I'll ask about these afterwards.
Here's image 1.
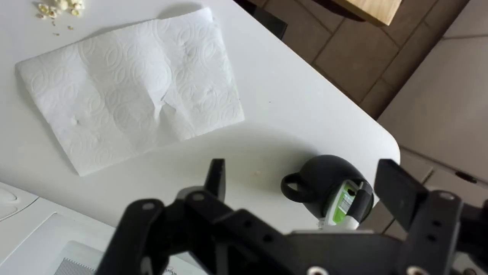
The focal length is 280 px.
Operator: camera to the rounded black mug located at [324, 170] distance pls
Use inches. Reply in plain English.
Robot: It's 17.1 inches away.
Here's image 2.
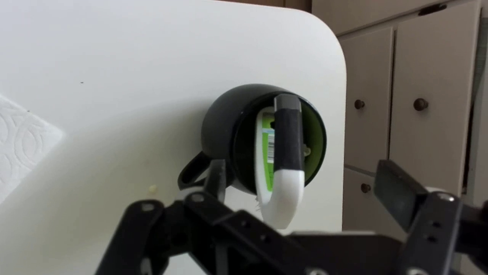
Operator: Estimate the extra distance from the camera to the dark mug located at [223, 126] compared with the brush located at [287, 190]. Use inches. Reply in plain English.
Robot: The dark mug located at [223, 126] sits 2.2 inches further back.
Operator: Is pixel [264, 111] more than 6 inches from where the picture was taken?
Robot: Yes
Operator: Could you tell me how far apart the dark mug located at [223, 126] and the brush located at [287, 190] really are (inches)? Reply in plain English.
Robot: Just about 3.3 inches.
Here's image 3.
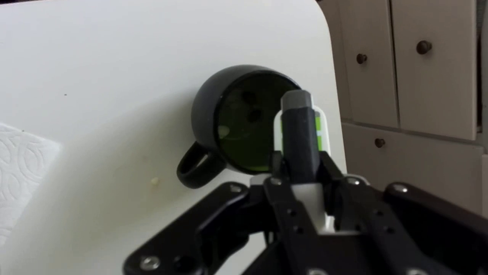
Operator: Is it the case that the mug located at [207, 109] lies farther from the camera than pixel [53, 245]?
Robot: No
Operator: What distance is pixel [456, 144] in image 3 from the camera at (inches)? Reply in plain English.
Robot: Maybe 24.4 inches.
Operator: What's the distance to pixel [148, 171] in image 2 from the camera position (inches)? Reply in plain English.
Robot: That's 11.7 inches.
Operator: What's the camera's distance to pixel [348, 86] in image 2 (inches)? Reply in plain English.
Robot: Roughly 34.9 inches.
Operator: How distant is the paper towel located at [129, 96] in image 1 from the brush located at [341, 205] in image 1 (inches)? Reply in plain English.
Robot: Best guess: 13.7 inches.
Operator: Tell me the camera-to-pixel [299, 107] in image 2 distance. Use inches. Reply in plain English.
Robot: It's about 8.1 inches away.
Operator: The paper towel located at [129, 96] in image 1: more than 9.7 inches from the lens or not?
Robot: Yes
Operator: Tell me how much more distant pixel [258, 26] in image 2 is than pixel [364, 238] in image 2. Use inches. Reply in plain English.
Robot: Just about 8.8 inches.
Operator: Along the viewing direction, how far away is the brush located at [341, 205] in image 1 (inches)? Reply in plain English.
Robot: Estimated at 16.1 inches.
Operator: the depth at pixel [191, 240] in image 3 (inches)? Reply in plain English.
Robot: Its depth is about 3.5 inches.
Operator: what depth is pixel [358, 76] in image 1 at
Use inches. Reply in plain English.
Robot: I'd estimate 49.8 inches.
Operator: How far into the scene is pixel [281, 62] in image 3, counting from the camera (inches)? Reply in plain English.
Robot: Approximately 13.4 inches.
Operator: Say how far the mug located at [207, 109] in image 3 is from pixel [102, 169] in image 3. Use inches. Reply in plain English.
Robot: 5.9 inches or so.
